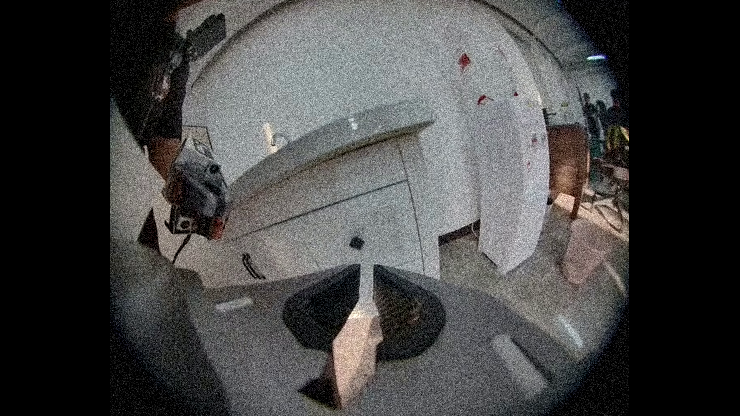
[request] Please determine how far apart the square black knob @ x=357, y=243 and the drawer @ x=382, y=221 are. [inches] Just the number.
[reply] 3.2
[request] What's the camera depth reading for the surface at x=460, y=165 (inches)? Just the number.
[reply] 26.6
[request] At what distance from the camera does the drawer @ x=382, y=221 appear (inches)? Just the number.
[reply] 11.5
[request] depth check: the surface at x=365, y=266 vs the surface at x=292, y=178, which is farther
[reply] surface at x=365, y=266
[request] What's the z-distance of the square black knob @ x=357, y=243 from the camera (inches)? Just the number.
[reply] 11.5
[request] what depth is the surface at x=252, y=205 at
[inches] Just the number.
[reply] 10.5
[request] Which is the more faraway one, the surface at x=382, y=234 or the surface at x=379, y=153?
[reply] surface at x=382, y=234
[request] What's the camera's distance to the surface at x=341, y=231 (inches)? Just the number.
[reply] 11.7
